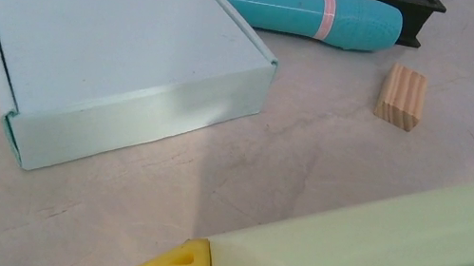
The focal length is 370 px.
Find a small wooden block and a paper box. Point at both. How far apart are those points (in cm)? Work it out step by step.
Small wooden block: at (400, 104), depth ~ 27.1 cm
Paper box: at (102, 67), depth ~ 19.3 cm
Gap across the image ~ 19.5 cm
Depth gap = 27.1 - 19.3 = 7.8 cm
Straight-line distance = sqrt(gap across the image**2 + depth gap**2) = sqrt(19.5**2 + 7.8**2) = 21.0 cm
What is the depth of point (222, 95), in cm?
22.2
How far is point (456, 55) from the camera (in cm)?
37.2
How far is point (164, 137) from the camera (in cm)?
22.4
